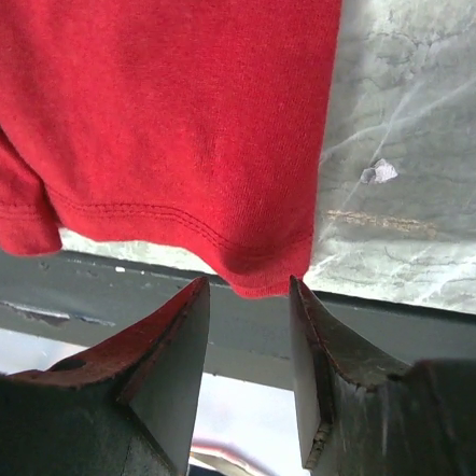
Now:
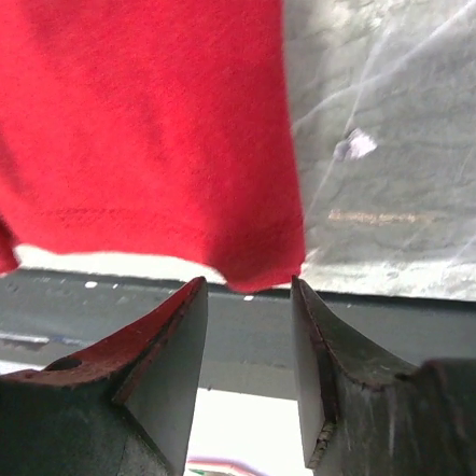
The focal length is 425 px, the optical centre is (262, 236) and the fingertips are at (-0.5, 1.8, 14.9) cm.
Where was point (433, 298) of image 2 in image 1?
[432, 308]
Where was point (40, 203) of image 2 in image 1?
[90, 195]
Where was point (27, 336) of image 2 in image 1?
[50, 312]
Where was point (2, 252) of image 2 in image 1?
[48, 235]
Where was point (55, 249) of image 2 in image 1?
[95, 236]
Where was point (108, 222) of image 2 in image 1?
[147, 217]
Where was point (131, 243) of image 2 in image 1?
[165, 237]
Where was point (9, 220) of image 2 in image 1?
[58, 207]
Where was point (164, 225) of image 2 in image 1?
[196, 226]
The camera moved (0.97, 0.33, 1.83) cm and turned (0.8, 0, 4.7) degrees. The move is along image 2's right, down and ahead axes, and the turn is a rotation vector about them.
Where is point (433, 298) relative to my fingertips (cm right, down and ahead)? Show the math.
In image 1: (432, 308)
Lens distortion: small
Corrected for the turn = (432, 308) rotated by (-0.8, 0, -4.7) degrees = (438, 300)
Parallax in x = 438 - 433 = 5 px, too small to triangulate
Depth by eye ≈ 16.1 cm
Right of the camera = (x - centre x) × depth / focal length = (433 - 262) × 16.1 / 425 = 6.5 cm
Down from the camera = (y - centre y) × depth / focal length = (298 - 236) × 16.1 / 425 = 2.3 cm
From the fingertips = (right, down, depth) - fingertips = (6.5, 2.3, 16.1) - (-0.5, 1.8, 14.9) = (7.0, 0.5, 1.2) cm
Between the fingers? no
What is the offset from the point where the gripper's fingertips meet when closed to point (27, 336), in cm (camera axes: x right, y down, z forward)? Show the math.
In image 1: (50, 312)
Lens distortion: small
Corrected for the turn = (50, 312) rotated by (-0.8, 0, -4.7) degrees = (57, 335)
Parallax in x = 57 - 27 = 30 px
Pixels from centre = 57 - 262 = -205 px
Depth = (focal length × move right - pixels from centre × move ahead) / parallax = (425 × 0.97 - (-205) × 1.83) / 30 = (412.25 - (-375.15)) / 30 = 787.4 / 30 = 26.2 cm
Right of the camera ≈ -14.7 cm
Down from the camera ≈ 6.2 cm
From the fingertips = (right, down, depth) - fingertips = (-14.7, 6.2, 26.2) - (-0.5, 1.8, 14.9) = (-14.2, 4.4, 11.3) cm
Between the fingers? no
